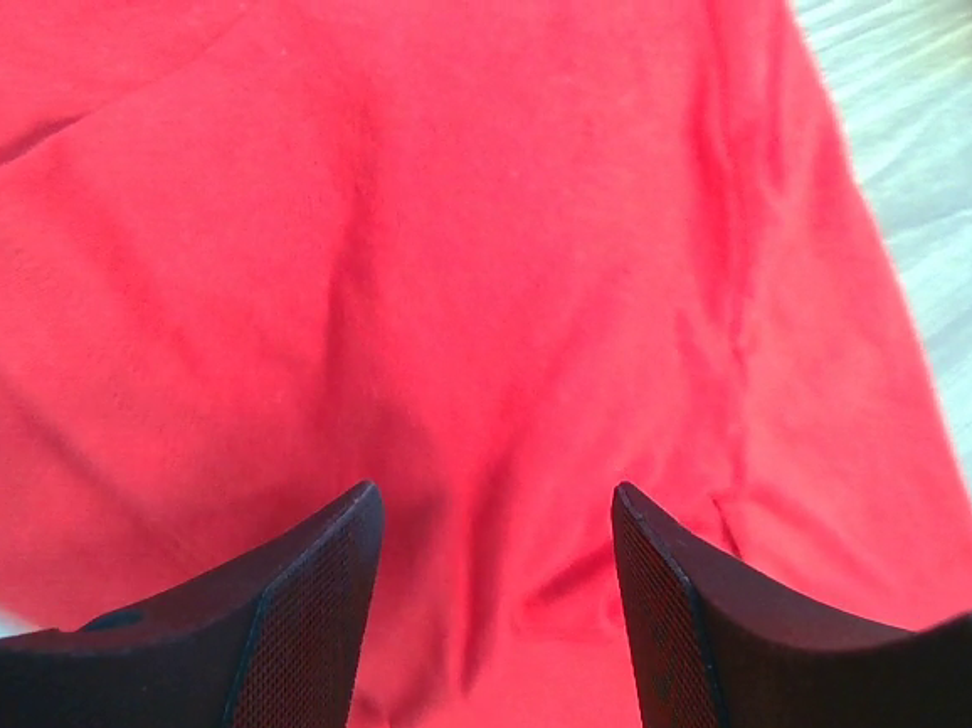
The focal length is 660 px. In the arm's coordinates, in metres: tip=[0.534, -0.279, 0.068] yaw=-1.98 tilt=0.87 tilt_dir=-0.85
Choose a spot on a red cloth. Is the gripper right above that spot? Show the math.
Red cloth: at (500, 261)
Where the gripper would land: (432, 464)
Offset right in the picture ≈ 0.020 m
Offset up in the picture ≈ 0.057 m
Picture right, in the arm's axes = (cos(yaw), sin(yaw)) = (cos(-1.98), sin(-1.98)) = (-0.398, -0.917)
Picture up, in the arm's axes = (-sin(yaw), cos(yaw)) = (0.917, -0.398)
Move = offset right · picture right + offset up · picture up = 0.020 · (-0.398, -0.917) + 0.057 · (0.917, -0.398) = (0.044, -0.041) m
New position = tip + move = (0.534, -0.279) + (0.044, -0.041) = (0.578, -0.320) m
Distance to move = √(0.044² + (-0.041)²) = 0.060 m
Lined up (within 0.02 m)? 0.060 ≥ 0.02, so no
